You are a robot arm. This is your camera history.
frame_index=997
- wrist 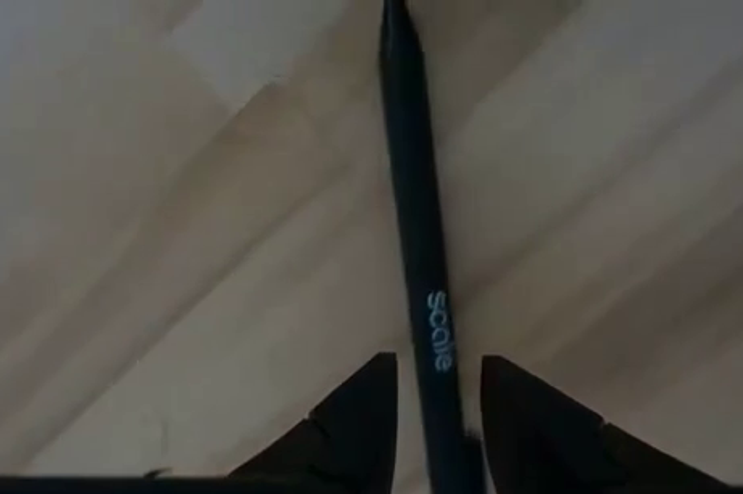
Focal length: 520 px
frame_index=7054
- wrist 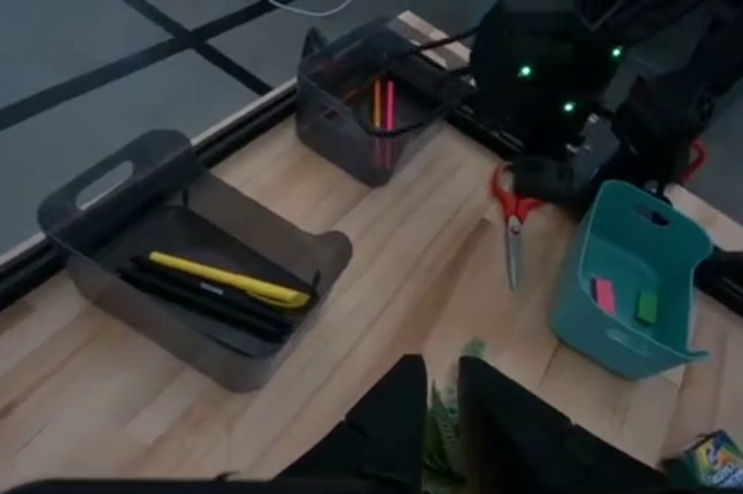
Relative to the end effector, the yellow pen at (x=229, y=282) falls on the left.
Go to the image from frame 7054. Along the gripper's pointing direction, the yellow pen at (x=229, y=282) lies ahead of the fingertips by thirteen inches.
